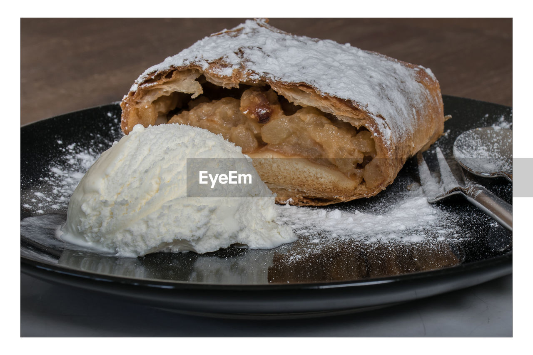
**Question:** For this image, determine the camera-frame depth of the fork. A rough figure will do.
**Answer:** 0.34 m

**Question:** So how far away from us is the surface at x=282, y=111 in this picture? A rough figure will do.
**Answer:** 0.36 m

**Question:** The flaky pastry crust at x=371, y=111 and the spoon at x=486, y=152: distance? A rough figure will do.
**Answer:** 0.08 m

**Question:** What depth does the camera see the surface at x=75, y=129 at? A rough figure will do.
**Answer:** 0.40 m

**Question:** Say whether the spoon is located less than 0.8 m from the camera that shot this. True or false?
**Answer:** true

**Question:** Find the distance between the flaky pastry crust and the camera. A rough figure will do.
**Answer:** 0.34 m

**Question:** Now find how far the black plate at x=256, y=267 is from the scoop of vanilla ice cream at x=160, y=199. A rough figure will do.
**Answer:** 0.04 m

